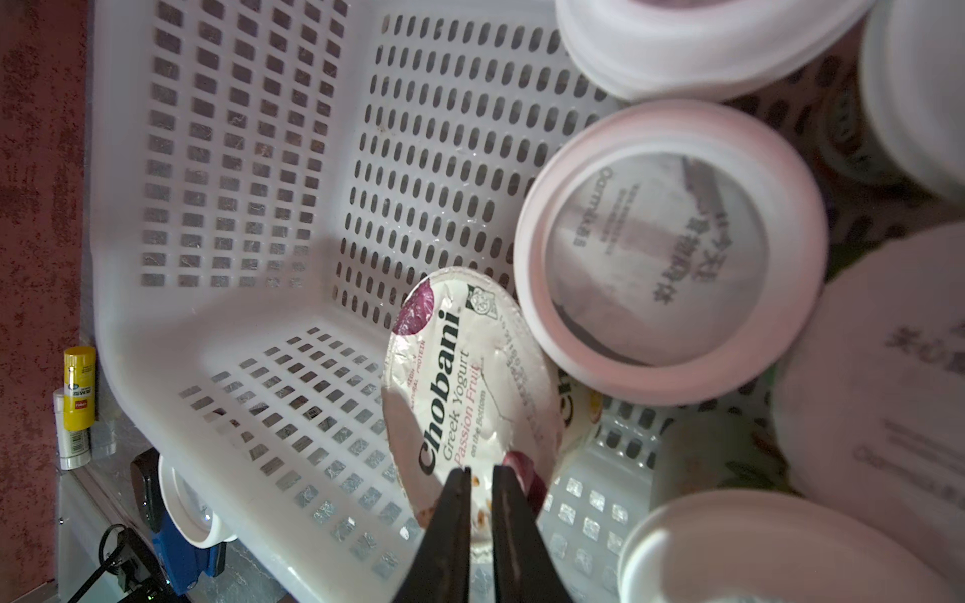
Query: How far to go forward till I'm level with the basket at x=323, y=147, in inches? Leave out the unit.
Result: 6.5
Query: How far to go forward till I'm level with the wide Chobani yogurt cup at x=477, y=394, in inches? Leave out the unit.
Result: 1.1
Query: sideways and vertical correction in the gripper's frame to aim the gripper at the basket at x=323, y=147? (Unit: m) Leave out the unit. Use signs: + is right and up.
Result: -0.097, 0.070
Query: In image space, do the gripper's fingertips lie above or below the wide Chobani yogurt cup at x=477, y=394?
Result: below
